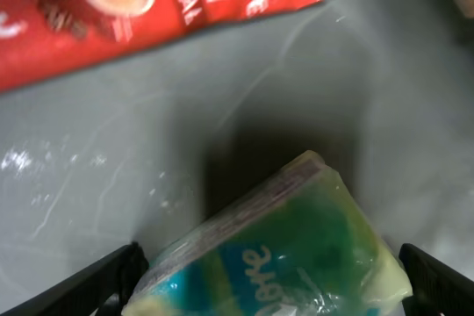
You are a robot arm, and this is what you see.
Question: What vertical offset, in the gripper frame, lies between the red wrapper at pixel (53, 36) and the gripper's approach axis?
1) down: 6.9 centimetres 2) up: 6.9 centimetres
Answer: 2

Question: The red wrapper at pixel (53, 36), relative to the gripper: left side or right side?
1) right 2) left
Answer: 2

